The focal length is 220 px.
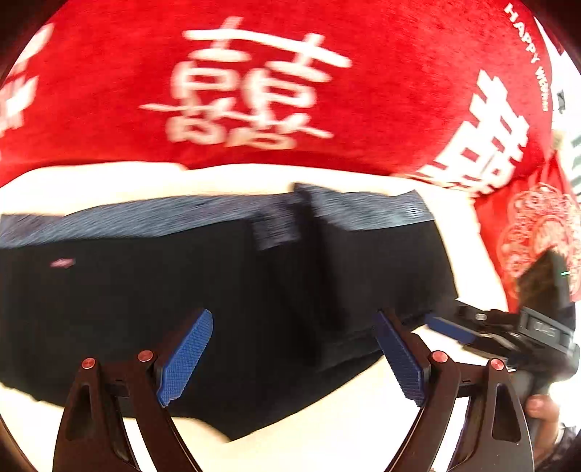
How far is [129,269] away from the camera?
19.4cm

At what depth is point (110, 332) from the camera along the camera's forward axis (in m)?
0.16

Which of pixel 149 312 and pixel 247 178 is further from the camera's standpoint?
pixel 247 178

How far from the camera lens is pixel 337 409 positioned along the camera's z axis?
229mm

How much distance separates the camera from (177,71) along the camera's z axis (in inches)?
5.65

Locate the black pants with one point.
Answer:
[218, 297]

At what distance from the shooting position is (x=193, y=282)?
0.703 ft

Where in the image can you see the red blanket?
[109, 91]

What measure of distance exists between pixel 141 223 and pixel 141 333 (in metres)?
0.12

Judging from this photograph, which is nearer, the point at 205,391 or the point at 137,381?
the point at 137,381

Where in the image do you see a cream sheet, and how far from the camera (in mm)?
(326, 435), 213 mm

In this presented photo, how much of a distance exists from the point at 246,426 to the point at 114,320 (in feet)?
0.57

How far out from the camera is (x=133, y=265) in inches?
7.77

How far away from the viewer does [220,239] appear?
241 millimetres

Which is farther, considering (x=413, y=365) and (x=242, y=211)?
(x=242, y=211)

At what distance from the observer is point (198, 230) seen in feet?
0.77

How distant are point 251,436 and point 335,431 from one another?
4.45 inches

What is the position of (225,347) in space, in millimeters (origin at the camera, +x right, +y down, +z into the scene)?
(-66, 99, 199)

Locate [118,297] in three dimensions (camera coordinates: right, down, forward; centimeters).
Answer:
(-18.2, 5.3, 17.9)

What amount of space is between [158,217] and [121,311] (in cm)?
11.2
